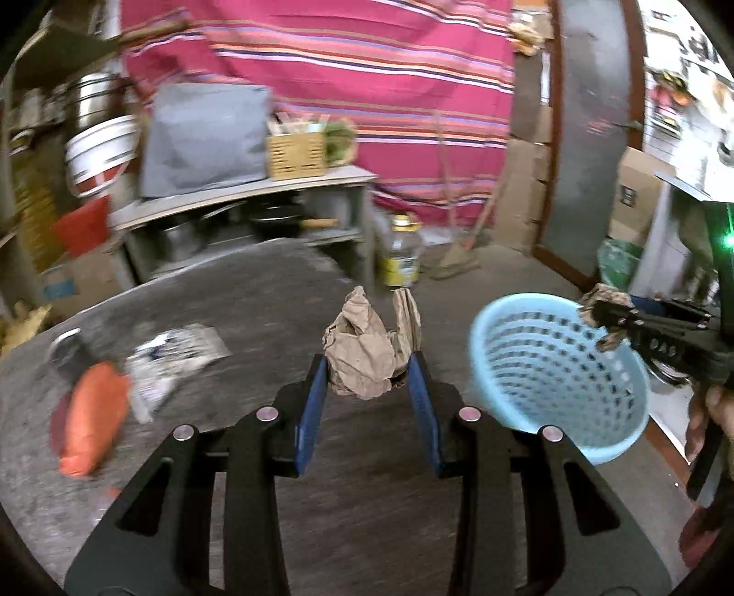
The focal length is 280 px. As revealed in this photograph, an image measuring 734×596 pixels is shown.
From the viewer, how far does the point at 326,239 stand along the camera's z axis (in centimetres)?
86.6

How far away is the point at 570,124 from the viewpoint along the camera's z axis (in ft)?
3.369

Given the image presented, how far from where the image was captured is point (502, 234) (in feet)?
5.310

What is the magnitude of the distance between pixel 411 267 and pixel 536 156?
42.20 inches

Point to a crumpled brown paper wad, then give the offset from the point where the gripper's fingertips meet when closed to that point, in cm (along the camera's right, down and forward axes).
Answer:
[363, 353], offset (-0.1, -1.0, -1.8)

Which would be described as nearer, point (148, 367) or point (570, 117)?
point (148, 367)

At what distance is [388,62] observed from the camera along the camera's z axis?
35.84 inches

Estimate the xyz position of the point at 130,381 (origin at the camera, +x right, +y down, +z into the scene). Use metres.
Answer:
(-0.263, 0.099, 0.221)

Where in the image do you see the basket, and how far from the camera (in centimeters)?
(564, 367), 35.6 centimeters

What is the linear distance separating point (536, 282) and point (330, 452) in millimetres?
1491

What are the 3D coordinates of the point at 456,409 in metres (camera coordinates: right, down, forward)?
(0.027, 0.035, 0.078)

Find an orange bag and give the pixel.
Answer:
(92,413)

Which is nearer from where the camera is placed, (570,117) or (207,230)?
(207,230)

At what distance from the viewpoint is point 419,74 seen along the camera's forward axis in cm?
98.3

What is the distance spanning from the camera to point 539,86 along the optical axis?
3.496 ft

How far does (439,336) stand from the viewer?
1024 mm

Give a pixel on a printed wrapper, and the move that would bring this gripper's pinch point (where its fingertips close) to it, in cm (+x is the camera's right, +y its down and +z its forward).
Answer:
[175,358], offset (-19.7, 3.3, 10.7)

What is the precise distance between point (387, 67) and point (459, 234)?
95.7 centimetres

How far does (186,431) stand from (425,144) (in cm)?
138.8

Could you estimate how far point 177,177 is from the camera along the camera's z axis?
2.300ft

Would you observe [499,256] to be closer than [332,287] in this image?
No
